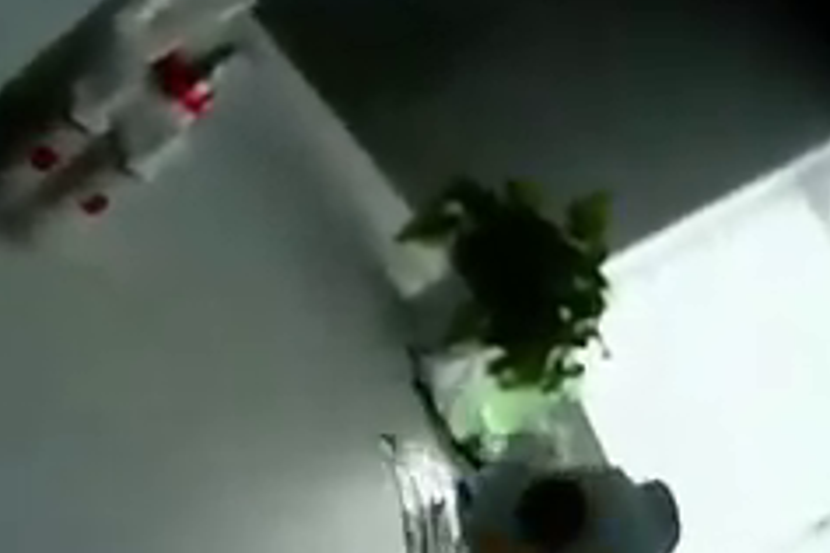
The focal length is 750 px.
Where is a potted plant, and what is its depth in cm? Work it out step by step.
Pixel: (530, 292)
Endpoints: (497, 383), (511, 184)
Size in the image = √((511 − 497)² + (383 − 184)²) = 199 px
Actual size ≈ 32.8 cm
Depth = focal length × actual size / size in the image = 750 × 32.8 / 199 = 123.6 cm
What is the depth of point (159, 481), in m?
0.398
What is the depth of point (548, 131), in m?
3.023
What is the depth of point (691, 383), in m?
2.559
